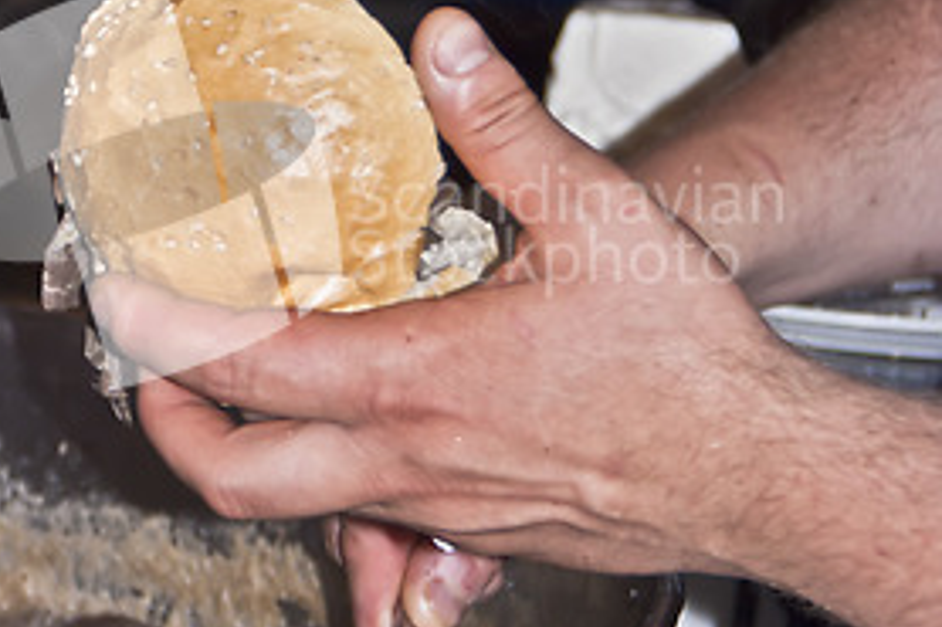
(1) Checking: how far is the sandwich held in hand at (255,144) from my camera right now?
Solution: 29.0 inches
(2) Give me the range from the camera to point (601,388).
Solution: 30.1 inches
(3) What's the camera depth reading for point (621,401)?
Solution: 30.2 inches
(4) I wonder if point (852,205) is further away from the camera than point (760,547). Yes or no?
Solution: yes
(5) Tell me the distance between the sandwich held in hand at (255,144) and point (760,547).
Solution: 6.6 inches
